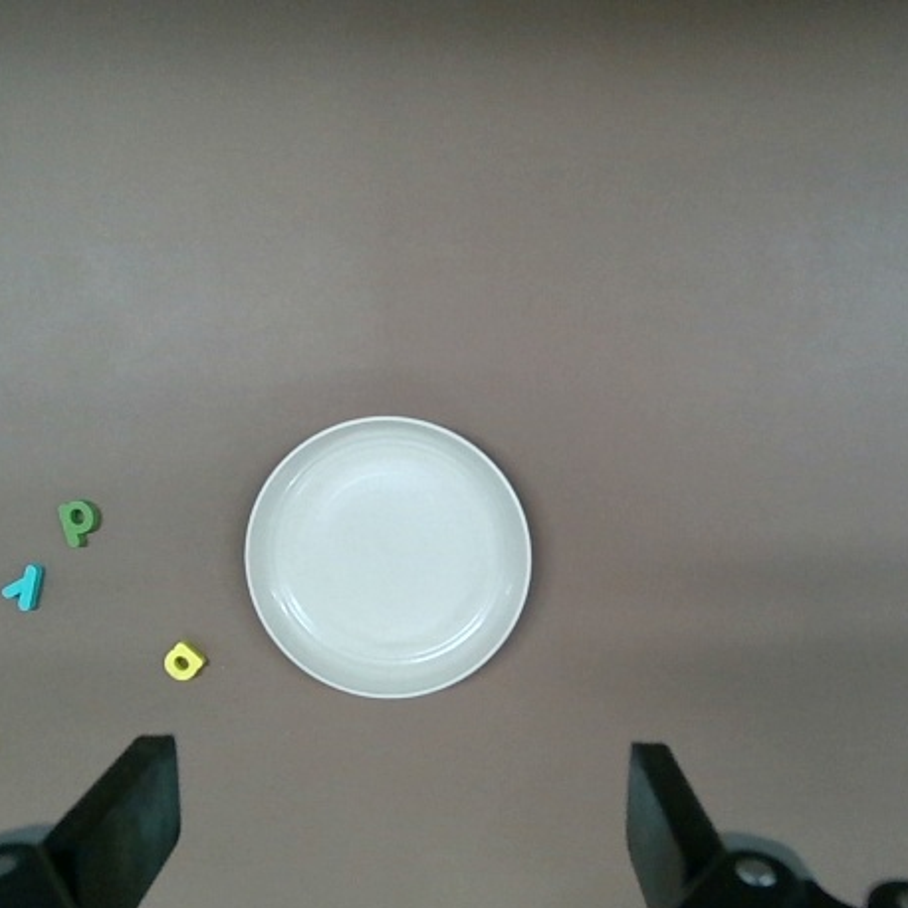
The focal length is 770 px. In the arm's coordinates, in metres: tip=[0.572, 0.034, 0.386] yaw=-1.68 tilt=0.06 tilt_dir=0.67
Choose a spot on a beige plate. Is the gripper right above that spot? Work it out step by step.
Beige plate: pixel (391, 558)
Spot straight below the gripper: (463, 522)
Error right in the picture ≈ -0.052 m
Error up in the picture ≈ -0.026 m
Picture right, in the arm's axes = (cos(yaw), sin(yaw)) = (cos(-1.68), sin(-1.68)) = (-0.109, -0.994)
Picture up, in the arm's axes = (-sin(yaw), cos(yaw)) = (0.994, -0.109)
Move = error right · picture right + error up · picture up = -0.052 · (-0.109, -0.994) + (-0.026) · (0.994, -0.109) = (-0.020, 0.055) m
Goal = tip + move = (0.572, 0.034) + (-0.020, 0.055) = (0.552, 0.089) m
Length of the move = √((-0.020)² + 0.055²) = 0.059 m
Lined up (within 0.02 m)? 0.059 ≥ 0.02, so no
